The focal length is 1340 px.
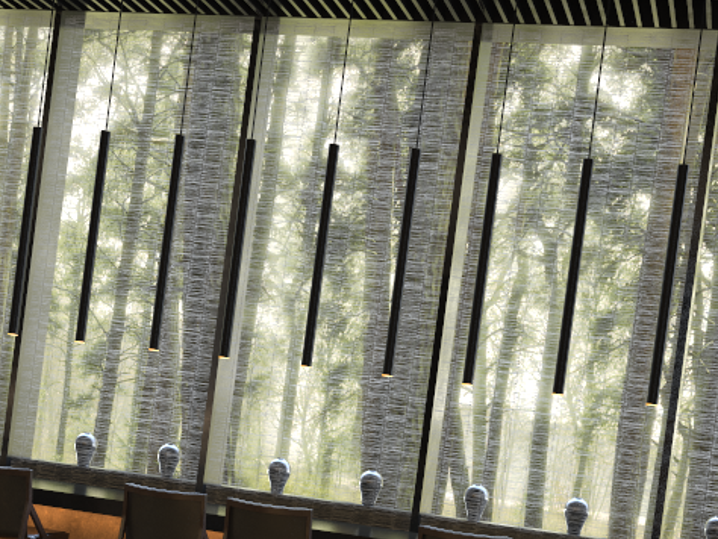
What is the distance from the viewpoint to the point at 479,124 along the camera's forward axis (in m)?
8.82

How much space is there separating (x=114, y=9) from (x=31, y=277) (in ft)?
6.33

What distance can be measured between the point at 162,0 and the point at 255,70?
75 centimetres

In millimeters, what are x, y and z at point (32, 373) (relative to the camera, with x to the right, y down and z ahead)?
(-2303, 728, 9406)

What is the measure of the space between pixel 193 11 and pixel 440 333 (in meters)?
2.81

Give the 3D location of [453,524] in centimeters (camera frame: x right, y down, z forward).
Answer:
(61, 162, 843)

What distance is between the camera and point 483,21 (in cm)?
883

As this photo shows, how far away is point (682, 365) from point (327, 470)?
14.4 meters

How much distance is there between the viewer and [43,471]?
927 cm

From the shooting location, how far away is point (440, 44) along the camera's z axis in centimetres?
2276

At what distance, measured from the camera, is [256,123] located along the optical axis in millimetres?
9244

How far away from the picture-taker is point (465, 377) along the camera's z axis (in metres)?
7.31

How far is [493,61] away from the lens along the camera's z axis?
8.86 m

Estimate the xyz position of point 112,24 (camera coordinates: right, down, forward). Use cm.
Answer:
(-172, -168, 966)

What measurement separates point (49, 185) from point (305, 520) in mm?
4053

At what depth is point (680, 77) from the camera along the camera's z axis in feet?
28.0

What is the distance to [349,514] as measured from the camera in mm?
8628
